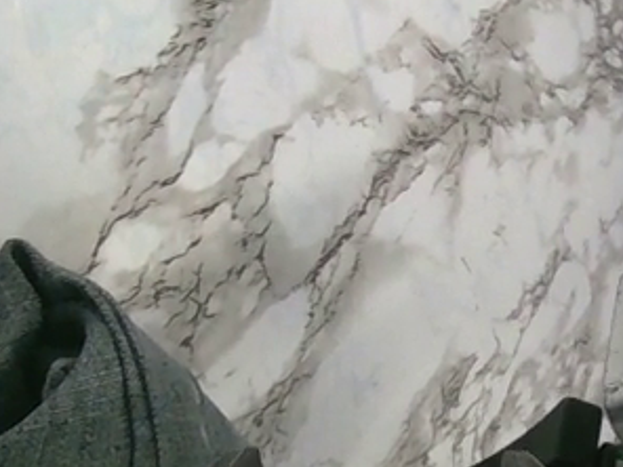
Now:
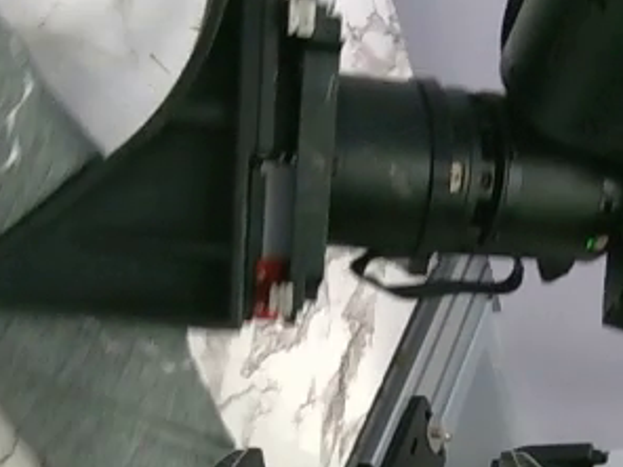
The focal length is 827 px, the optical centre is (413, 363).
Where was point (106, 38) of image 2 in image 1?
[437, 247]
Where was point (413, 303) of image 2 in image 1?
out of view
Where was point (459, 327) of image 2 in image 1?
out of view
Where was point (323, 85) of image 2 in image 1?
moved
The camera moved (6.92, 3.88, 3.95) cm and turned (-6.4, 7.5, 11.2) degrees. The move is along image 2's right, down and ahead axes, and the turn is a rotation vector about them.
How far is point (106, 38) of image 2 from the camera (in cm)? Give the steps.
Same point in image 1: (437, 247)
Lens distortion: small
Without the rotation = (437, 247) rotated by (6.4, -7.5, -11.2) degrees = (295, 158)
Disparity in x = 295 − 106 = 189 px
Pixels from centre = 295 − 413 = -118 px
Depth = (focal length × move right − pixels from centre × move ahead) ÷ disparity = (827 × 6.92 − (-118) × 3.95) ÷ 189 = (5722.84 − (-466.1)) ÷ 189 = 6188.94 ÷ 189 = 32.7 cm
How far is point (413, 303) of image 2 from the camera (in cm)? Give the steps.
Same point in image 1: out of view, so can't triangulate
Depth ≈ 62.1 cm
